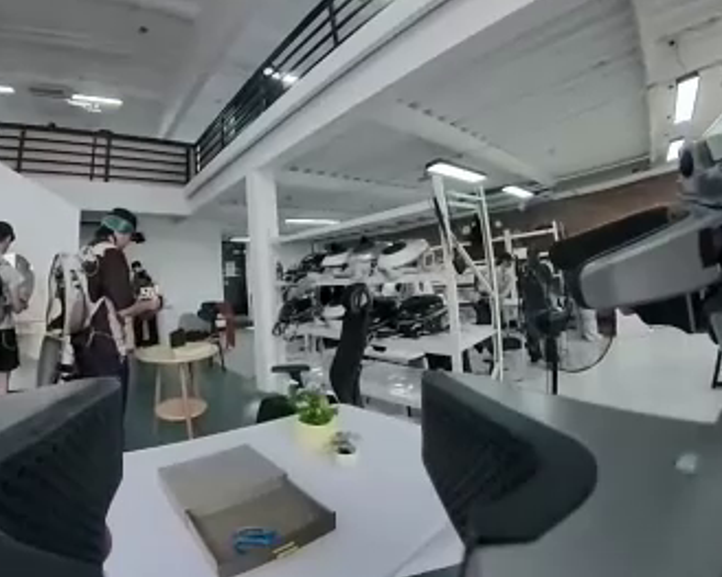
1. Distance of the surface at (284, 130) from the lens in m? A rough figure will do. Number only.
2.7
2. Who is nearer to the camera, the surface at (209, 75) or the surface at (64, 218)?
surface at (64, 218)
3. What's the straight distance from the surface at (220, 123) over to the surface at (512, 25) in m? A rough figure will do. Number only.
4.2
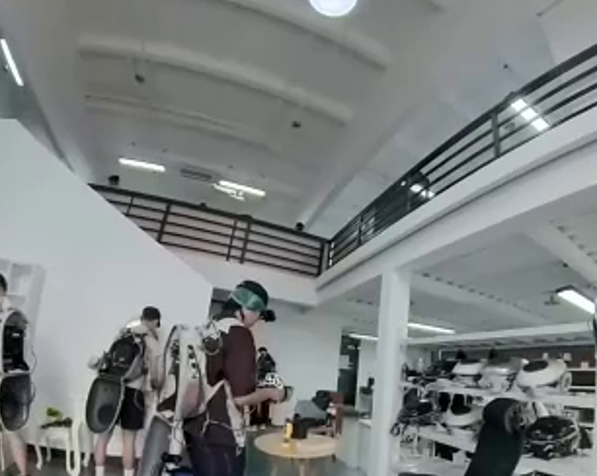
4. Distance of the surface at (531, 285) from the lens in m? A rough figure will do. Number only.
3.3
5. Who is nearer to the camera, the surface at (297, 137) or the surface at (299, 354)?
surface at (299, 354)
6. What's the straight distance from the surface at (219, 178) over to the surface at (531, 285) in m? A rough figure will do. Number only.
7.7
